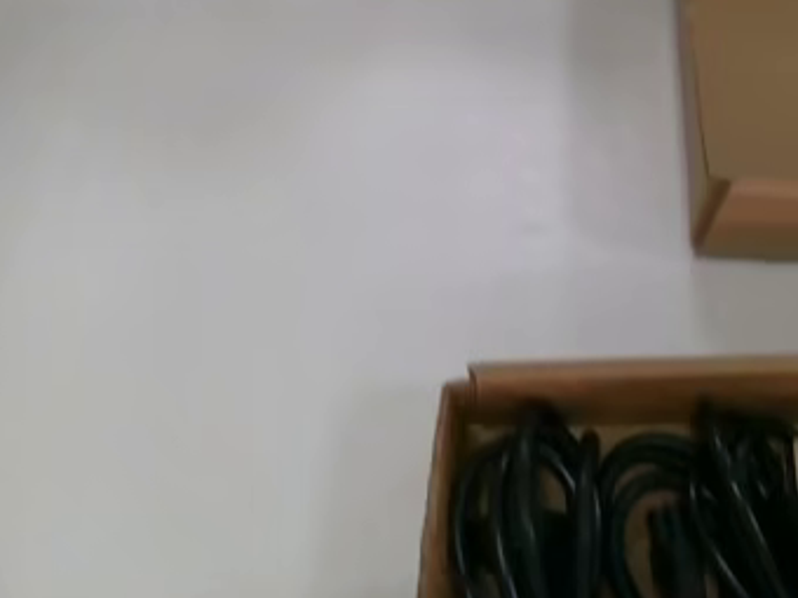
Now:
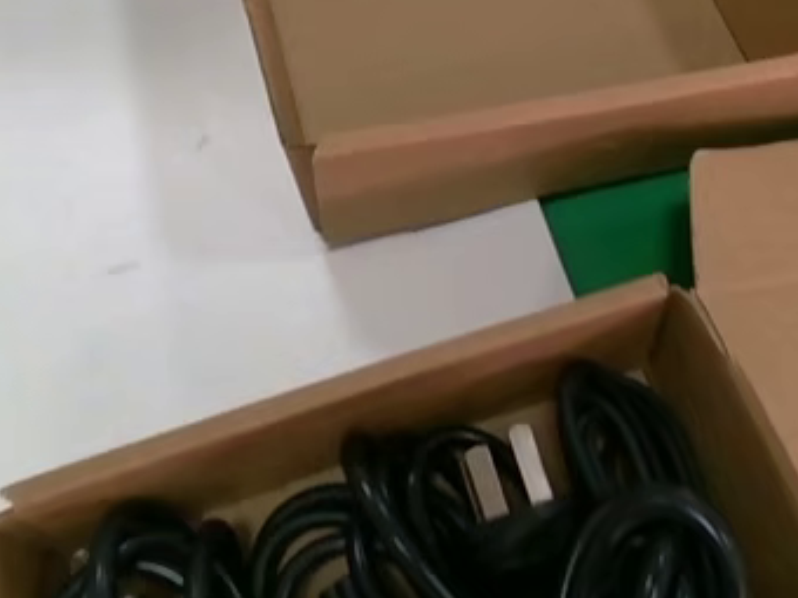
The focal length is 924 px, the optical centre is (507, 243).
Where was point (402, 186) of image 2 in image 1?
[778, 227]
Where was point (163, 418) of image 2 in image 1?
[547, 349]
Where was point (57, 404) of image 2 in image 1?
[474, 316]
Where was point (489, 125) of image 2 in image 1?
out of view
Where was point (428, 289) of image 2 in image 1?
[766, 310]
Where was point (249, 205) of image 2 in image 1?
[639, 206]
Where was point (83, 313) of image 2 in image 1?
[502, 254]
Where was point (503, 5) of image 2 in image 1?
out of view
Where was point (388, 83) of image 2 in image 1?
[767, 138]
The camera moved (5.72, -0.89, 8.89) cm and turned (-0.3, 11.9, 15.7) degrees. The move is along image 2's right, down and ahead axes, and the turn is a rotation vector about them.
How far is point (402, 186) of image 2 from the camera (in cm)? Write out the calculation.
Match in image 1: (778, 227)
Lens distortion: small
With the camera's turn undone = (778, 227) rotated by (0.3, -11.9, -15.7) degrees = (567, 178)
Shift in x = 567 − 402 = 165 px
Pixels from centre = 567 − 507 = 60 px
Depth = (focal length × move right − pixels from centre × move ahead) ÷ shift = (924 × 5.72 − 60 × 8.89) ÷ 165 = (5285.28 − 533.4) ÷ 165 = 4751.88 ÷ 165 = 28.8 cm
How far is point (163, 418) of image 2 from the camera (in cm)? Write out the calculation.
Match in image 1: (547, 349)
Lens distortion: small
With the camera's turn undone = (547, 349) rotated by (0.3, -11.9, -15.7) degrees = (383, 357)
Shift in x = 383 − 163 = 220 px
Pixels from centre = 383 − 507 = -124 px
Depth = (focal length × move right − pixels from centre × move ahead) ÷ shift = (924 × 5.72 − (-124) × 8.89) ÷ 220 = (5285.28 − (-1102.36)) ÷ 220 = 6387.64 ÷ 220 = 29.0 cm
